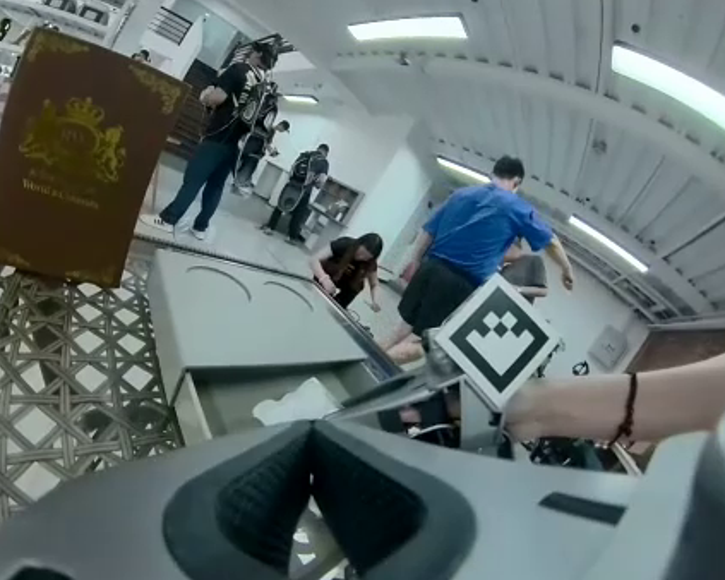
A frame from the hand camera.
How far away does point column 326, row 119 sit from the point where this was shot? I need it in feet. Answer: 14.4 ft.
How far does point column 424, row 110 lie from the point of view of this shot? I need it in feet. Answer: 11.5 ft.
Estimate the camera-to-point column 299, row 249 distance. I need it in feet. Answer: 12.9 ft.
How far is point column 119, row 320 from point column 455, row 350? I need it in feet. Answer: 1.0 ft.
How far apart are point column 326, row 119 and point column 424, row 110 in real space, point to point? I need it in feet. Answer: 6.3 ft.
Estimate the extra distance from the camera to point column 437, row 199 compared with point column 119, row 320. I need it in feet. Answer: 16.3 ft.
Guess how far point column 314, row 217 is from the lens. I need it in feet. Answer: 13.8 ft.
